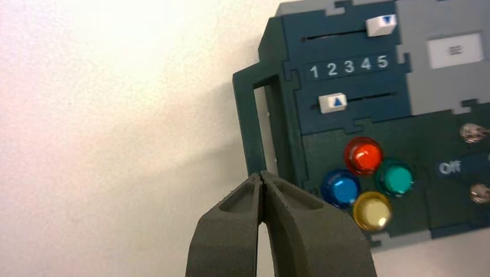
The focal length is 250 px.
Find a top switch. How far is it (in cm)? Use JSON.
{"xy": [382, 24], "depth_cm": 19.9}
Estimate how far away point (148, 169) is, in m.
0.284
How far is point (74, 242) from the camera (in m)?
0.278
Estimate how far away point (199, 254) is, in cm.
6.9
